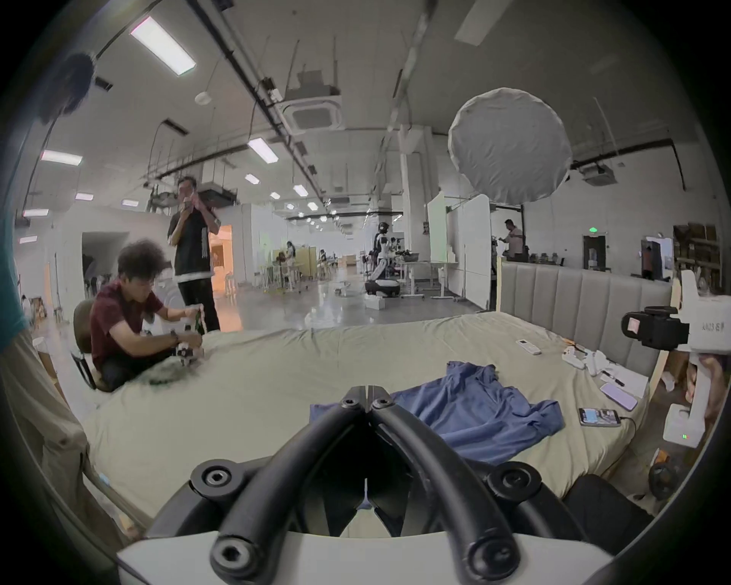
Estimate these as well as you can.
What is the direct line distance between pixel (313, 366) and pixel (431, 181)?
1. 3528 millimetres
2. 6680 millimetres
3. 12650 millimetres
2

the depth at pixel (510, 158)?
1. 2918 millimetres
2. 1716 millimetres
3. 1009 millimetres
3

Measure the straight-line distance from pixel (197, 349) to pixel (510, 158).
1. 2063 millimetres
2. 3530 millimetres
1

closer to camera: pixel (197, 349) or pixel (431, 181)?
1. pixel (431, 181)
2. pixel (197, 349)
2

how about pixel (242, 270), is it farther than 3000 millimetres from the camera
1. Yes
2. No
1

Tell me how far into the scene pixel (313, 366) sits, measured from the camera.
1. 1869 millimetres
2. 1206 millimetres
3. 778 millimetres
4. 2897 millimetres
3

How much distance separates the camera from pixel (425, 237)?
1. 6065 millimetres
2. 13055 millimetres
1

